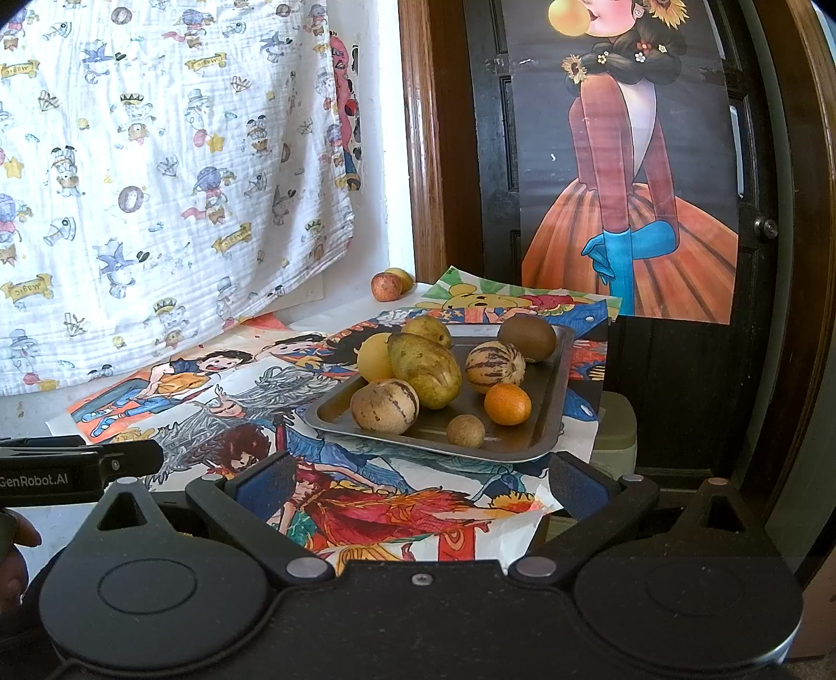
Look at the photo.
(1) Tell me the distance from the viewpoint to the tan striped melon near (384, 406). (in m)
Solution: Roughly 0.280 m.
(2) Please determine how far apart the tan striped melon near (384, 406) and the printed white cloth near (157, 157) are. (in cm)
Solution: Roughly 43.7 cm.
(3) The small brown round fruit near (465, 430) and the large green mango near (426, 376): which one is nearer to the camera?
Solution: The small brown round fruit.
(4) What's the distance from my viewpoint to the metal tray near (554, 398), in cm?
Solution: Roughly 30.7 cm.
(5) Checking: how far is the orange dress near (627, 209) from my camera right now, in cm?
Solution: Roughly 82.3 cm.
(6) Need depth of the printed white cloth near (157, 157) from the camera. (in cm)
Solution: Roughly 36.5 cm.
